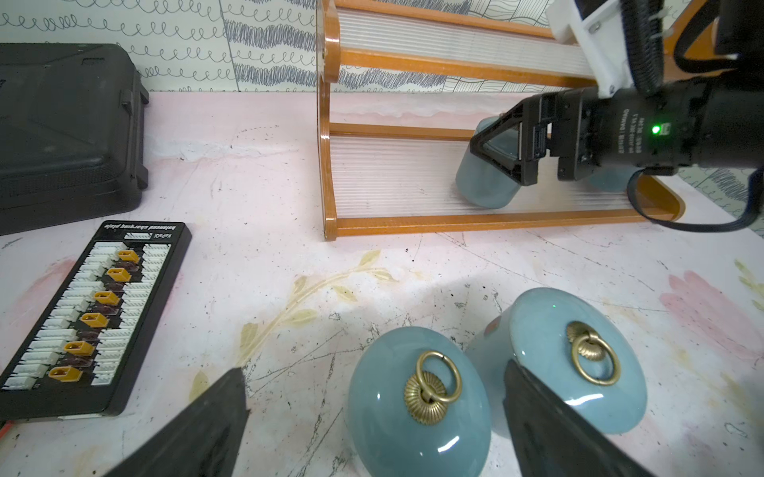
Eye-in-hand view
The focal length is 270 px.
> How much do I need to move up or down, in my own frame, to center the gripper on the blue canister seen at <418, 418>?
Down by 40 millimeters
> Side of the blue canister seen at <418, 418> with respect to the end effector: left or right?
Right
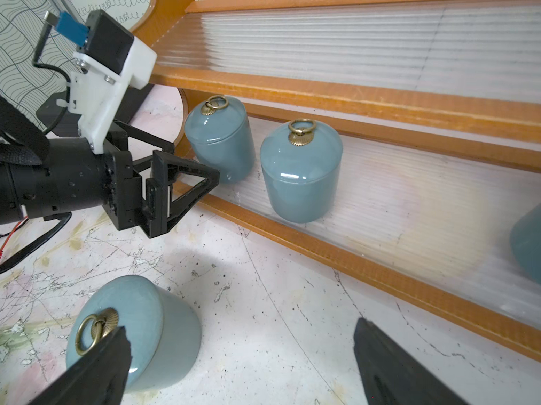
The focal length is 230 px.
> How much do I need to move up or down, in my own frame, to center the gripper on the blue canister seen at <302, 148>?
Up by 37 millimeters
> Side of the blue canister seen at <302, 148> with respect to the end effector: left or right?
Right
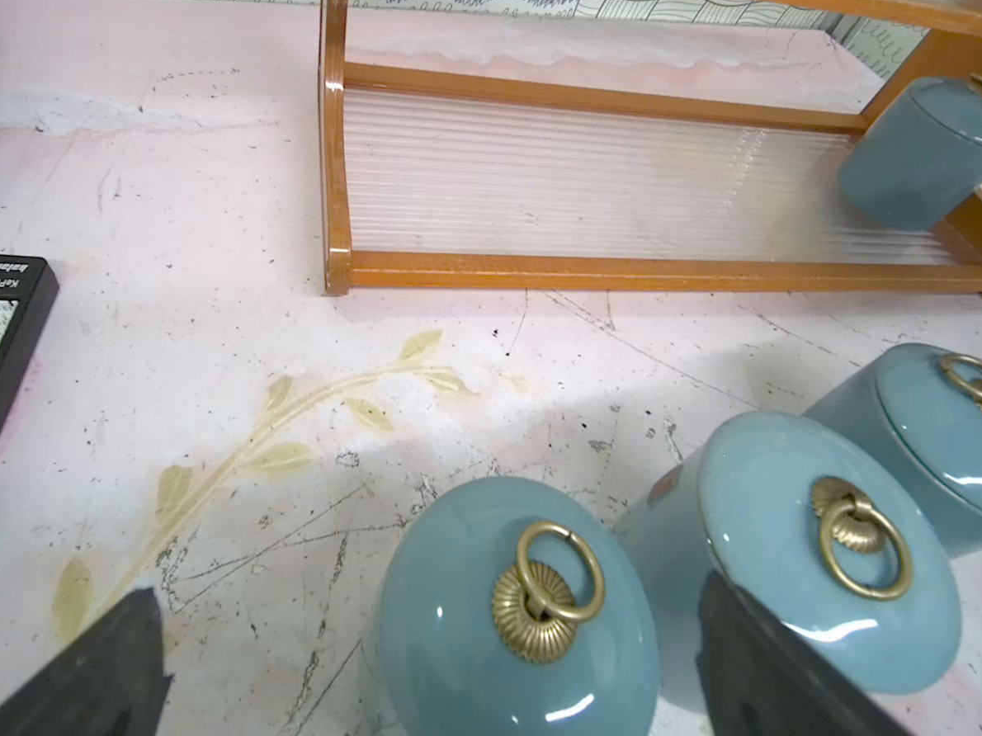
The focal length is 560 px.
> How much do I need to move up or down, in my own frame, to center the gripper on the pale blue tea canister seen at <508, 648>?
Down by 39 millimeters
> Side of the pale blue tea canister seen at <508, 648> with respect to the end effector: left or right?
Right
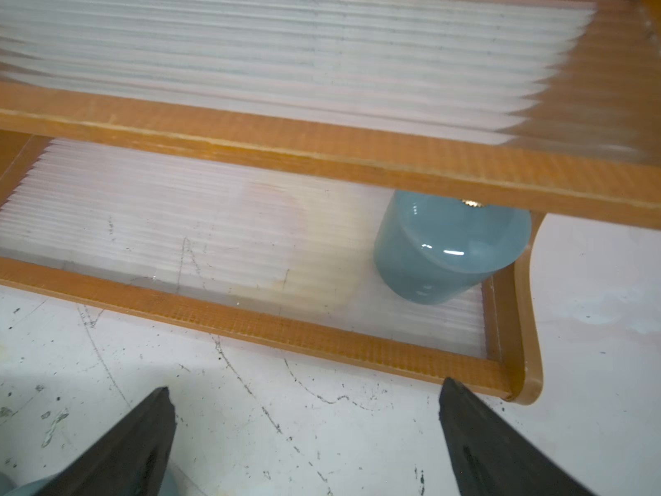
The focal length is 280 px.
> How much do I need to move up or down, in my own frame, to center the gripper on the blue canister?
Up by 22 millimeters
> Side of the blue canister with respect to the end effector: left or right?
Right
